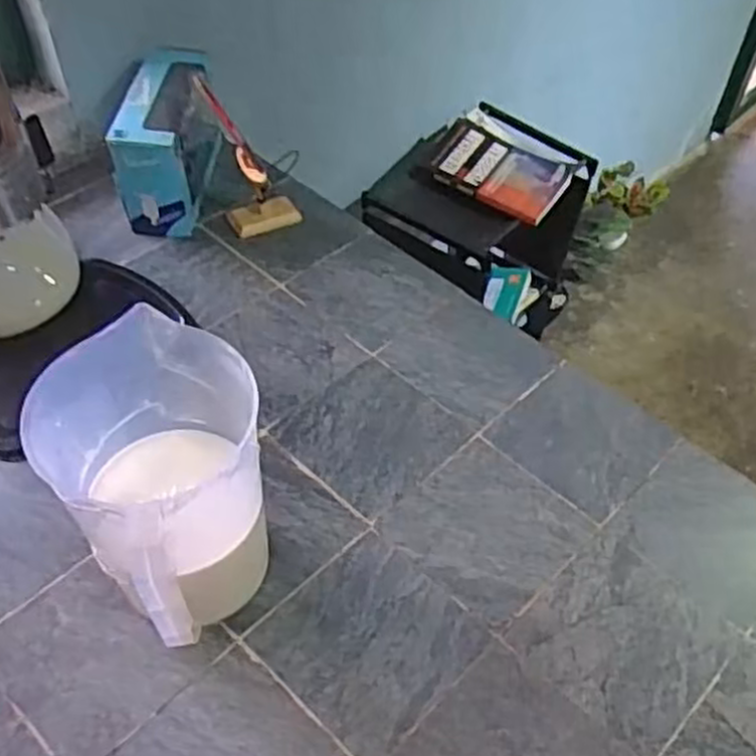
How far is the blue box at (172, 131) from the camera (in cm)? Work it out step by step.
Edge pixels: (148, 54), (187, 238)
Real size ≈ 22.8 cm
Size in the image = √((187 - 148)² + (238 - 54)²) = 188 px
Focal length ≈ 780 px
Distance = focal length × real size / size in the image = 780 × 22.8 / 188 = 94.6 cm
